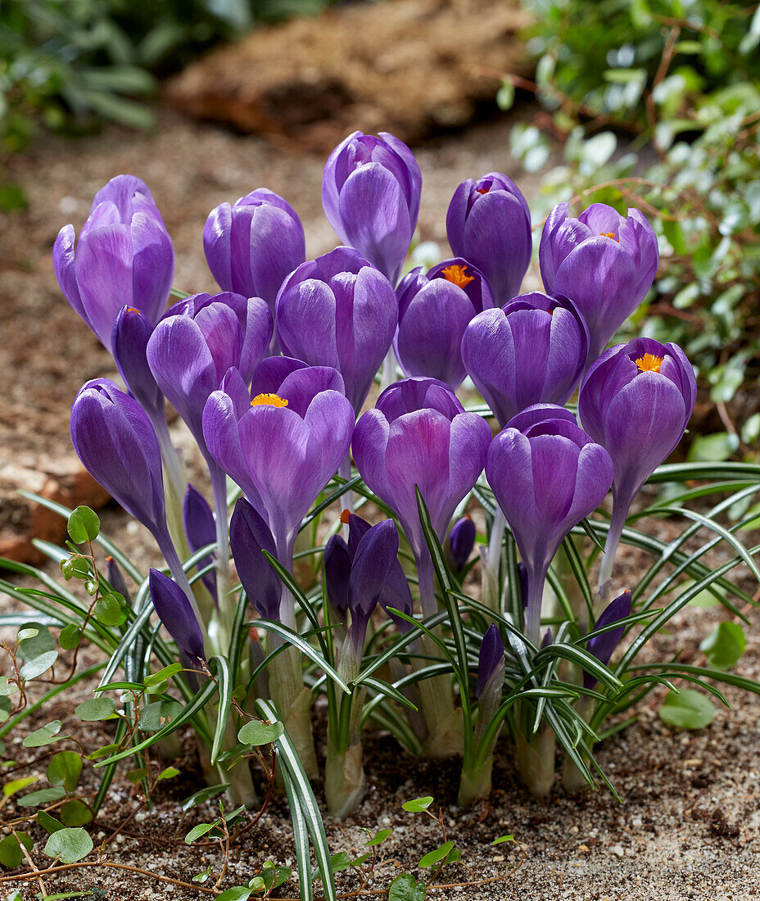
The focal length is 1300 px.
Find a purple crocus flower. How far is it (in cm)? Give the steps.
Position in the image: (635, 417)
Opposite edges: (603, 585), (650, 338)
Apparent span = √((650 - 603)² + (585 - 338)²) = 251 px
Actual span ≈ 8.5 cm
Distance = focal length · actual span / apparent span = 1300 · 8.5 / 251 = 44.0 cm
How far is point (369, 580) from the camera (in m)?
0.458
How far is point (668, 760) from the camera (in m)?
0.571
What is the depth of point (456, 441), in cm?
42.9
